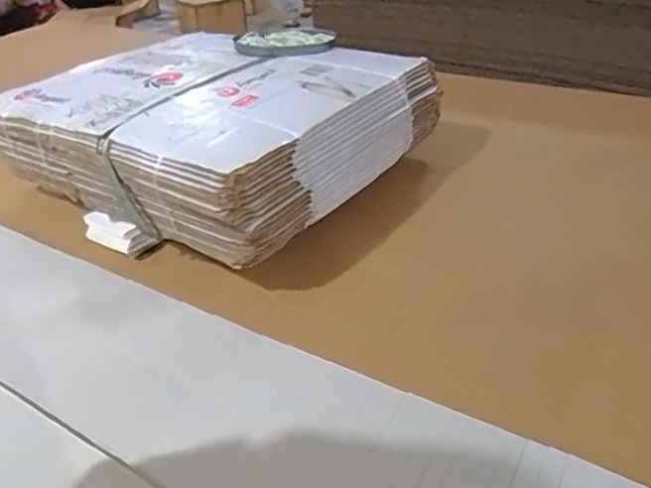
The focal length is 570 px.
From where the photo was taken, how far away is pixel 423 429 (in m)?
0.476

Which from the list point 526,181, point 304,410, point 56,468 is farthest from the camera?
point 526,181

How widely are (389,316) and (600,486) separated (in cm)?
64.1

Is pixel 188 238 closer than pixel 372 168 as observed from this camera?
Yes

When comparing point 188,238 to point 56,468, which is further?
point 188,238

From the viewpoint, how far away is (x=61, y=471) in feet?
1.491

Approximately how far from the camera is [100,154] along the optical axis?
2.241 ft

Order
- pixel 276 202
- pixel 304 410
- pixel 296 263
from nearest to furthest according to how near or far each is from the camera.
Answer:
1. pixel 304 410
2. pixel 276 202
3. pixel 296 263

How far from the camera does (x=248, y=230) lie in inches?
23.67

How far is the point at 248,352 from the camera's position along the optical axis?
57.5cm

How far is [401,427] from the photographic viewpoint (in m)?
0.482

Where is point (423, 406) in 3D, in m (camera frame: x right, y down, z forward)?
(0.085, 0.142, 0.494)

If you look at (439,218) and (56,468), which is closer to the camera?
(56,468)

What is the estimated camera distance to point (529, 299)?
36.33 inches

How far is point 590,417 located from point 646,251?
0.301 meters

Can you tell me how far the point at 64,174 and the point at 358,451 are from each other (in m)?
0.556

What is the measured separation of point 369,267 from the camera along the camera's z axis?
102.9 cm

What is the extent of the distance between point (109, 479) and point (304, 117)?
1.419 feet

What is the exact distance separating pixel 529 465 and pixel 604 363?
0.564m

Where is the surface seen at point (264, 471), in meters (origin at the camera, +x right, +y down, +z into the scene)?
(-0.050, 0.187, 0.468)

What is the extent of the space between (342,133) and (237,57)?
1.058ft

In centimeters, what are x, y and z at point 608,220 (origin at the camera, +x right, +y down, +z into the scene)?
(42.9, -3.5, 84.4)

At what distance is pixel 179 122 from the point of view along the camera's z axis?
69.3cm
